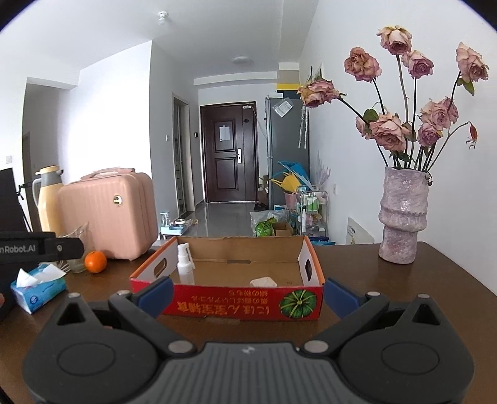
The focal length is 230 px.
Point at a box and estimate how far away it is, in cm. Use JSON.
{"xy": [283, 229], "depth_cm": 247.7}
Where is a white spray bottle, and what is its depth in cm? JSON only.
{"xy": [185, 261], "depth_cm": 42.9}
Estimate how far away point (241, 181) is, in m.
4.757
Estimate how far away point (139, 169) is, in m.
2.604
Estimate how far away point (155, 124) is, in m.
2.627
